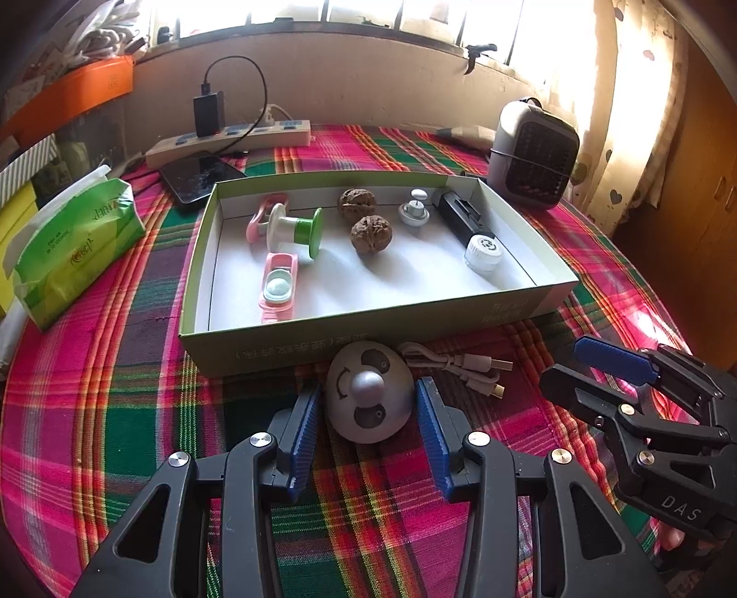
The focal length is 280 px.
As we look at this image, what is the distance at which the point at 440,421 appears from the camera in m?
0.087

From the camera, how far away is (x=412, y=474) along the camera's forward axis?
0.109 meters

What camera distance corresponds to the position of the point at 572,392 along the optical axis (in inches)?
3.98

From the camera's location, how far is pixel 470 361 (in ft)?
0.441

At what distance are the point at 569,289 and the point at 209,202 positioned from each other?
25.8 centimetres

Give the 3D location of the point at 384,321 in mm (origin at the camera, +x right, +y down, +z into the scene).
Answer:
(7, 4, 124)

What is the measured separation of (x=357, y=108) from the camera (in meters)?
0.452

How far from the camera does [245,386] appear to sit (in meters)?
0.125

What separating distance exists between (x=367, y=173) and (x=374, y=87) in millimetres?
385

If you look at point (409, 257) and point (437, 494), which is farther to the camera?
point (409, 257)

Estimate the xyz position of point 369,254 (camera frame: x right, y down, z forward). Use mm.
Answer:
(1, -41, 196)

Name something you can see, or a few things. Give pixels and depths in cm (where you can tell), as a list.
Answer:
- round panda-faced gadget [369, 398]: 10.7 cm
- counter [115, 414]
- green tray [277, 354]: 12.1 cm

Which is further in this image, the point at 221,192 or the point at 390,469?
the point at 221,192

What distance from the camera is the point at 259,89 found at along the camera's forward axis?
372 mm

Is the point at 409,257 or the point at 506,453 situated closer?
the point at 506,453

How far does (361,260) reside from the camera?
0.190 metres

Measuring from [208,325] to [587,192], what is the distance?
0.644 meters

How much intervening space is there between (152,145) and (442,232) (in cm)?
56.1
